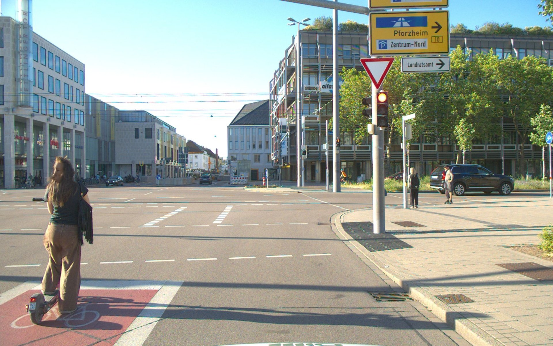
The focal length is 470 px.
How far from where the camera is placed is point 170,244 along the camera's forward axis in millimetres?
9507

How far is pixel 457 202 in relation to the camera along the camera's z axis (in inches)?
834

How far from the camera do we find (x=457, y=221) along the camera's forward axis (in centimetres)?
1307

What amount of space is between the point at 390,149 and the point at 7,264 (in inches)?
2536

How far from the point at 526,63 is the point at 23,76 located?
64.3 meters

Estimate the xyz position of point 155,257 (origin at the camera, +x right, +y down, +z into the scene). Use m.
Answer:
(-2.20, 1.45, 8.18)

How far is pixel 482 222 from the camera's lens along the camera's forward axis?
1281cm

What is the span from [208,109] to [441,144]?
4560 cm

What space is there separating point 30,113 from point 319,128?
40638 mm

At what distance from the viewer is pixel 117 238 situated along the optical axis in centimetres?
1028

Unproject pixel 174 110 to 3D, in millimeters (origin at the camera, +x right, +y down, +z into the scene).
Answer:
(-7691, -4095, 33621)

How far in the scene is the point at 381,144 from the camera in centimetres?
6815

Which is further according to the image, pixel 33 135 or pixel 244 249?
pixel 33 135

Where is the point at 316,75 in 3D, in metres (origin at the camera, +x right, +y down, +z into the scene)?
(5.09, -13.07, 67.38)

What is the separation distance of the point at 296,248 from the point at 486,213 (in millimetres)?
8836

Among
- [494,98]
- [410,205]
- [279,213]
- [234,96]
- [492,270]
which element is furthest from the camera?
[494,98]

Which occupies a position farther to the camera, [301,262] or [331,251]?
[331,251]

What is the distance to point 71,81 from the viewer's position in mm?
79904

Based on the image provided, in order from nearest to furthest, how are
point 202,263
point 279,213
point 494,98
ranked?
point 202,263
point 279,213
point 494,98

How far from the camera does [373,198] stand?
2451cm

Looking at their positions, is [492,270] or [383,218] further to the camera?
[383,218]

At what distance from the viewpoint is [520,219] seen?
13.3 metres

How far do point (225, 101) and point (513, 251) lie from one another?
30.6 metres
